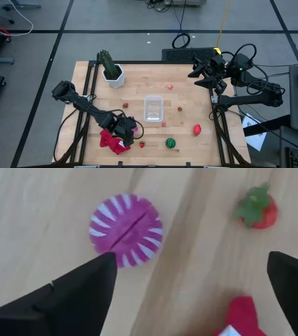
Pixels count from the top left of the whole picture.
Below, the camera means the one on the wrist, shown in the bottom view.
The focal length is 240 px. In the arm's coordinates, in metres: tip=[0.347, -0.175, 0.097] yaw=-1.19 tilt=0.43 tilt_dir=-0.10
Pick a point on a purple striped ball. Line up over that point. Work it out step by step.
Purple striped ball: pixel (125, 230)
Going straight down, the gripper lands at: (160, 247)
Offset right in the image ≈ -0.030 m
Offset up in the image ≈ 0.015 m
Image right, in the arm's axes = (cos(yaw), sin(yaw)) = (cos(-1.19), sin(-1.19)) = (0.372, -0.928)
Image up, in the arm's axes = (-sin(yaw), cos(yaw)) = (0.928, 0.372)
Move = offset right × image right + offset up × image up = -0.030 × (0.372, -0.928) + 0.015 × (0.928, 0.372) = (0.003, 0.033) m
New position = tip + move = (0.347, -0.175) + (0.003, 0.033) = (0.350, -0.142) m
Length of the move = √(0.003² + 0.033²) = 0.033 m
Lined up before the move (within 0.02 m)? 0.033 ≥ 0.02, so no
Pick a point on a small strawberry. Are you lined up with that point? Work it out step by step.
Small strawberry: pixel (259, 208)
Going straight down, the gripper lands at: (160, 247)
Offset right in the image ≈ 0.076 m
Offset up in the image ≈ 0.032 m
Image right, in the arm's axes = (cos(yaw), sin(yaw)) = (cos(-1.19), sin(-1.19)) = (0.372, -0.928)
Image up, in the arm's axes = (-sin(yaw), cos(yaw)) = (0.928, 0.372)
Move = offset right × image right + offset up × image up = 0.076 × (0.372, -0.928) + 0.032 × (0.928, 0.372) = (0.058, -0.059) m
New position = tip + move = (0.347, -0.175) + (0.058, -0.059) = (0.405, -0.234) m
Length of the move = √(0.058² + (-0.059)²) = 0.083 m
Lined up (within 0.02 m)? 0.083 ≥ 0.02, so no
